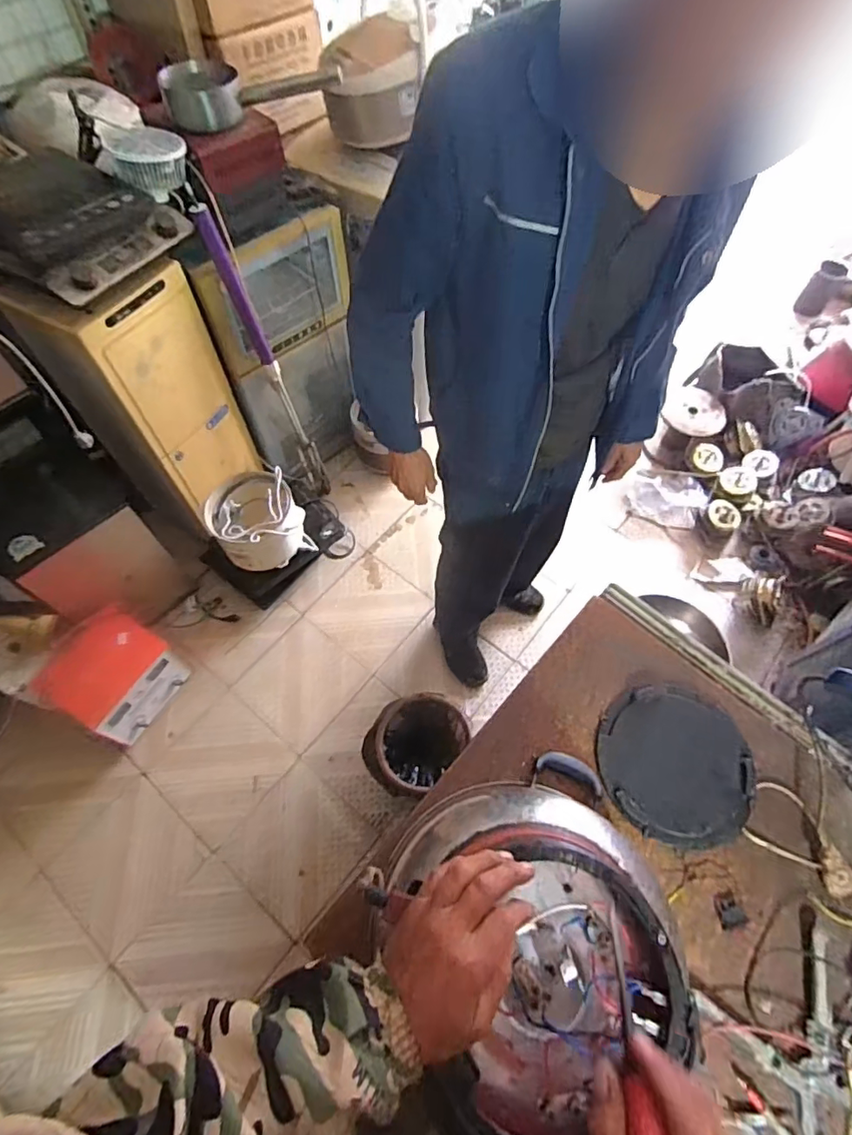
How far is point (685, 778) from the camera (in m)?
0.67
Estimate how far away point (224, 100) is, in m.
1.05
